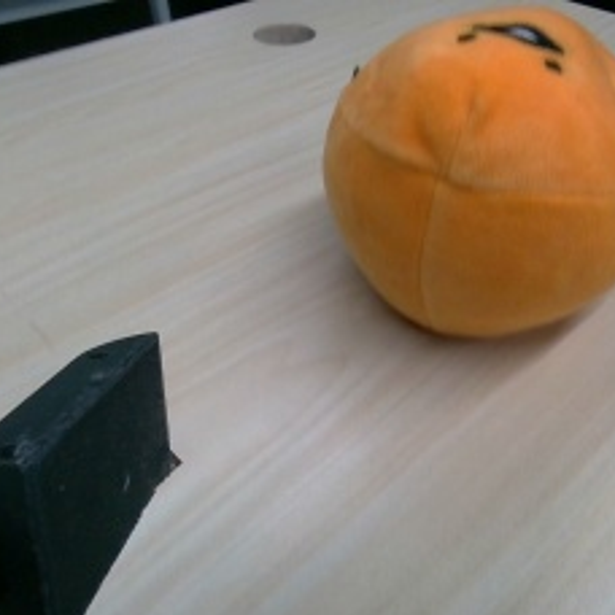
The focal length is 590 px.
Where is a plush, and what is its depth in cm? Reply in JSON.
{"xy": [500, 168], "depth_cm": 16.3}
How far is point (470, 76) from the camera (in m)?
0.163
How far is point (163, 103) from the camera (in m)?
0.376
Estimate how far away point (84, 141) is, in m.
0.341
